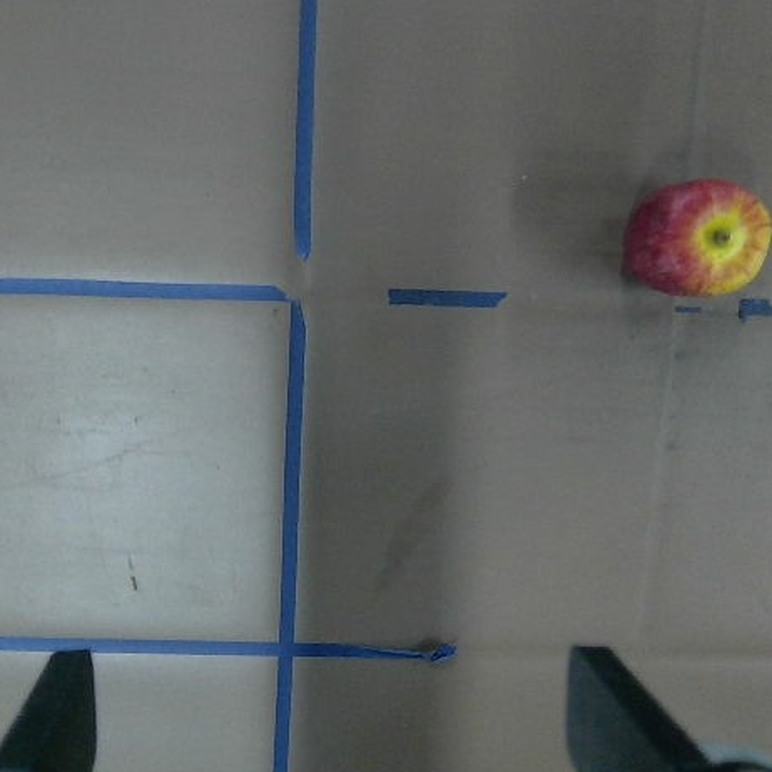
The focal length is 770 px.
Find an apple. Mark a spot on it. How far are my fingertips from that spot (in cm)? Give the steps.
Where the fingertips would meet: at (334, 656), depth ≈ 16.0 cm
Apple: at (699, 234), depth ≈ 42.3 cm
Ahead = object depth - fingertip depth = 42.3 - 16.0 = 26.3 cm
Right of the fingertips ≈ 21.9 cm
Down from the fingertips ≈ -13.5 cm
Straight-line distance = sqrt(ahead^2 + right^2 + down^2) = sqrt(26.3^2 + 21.9^2 + (-13.5)^2) = 36.8 cm
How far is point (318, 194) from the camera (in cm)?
47.3
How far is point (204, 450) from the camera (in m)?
0.498
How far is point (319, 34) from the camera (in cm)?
45.8
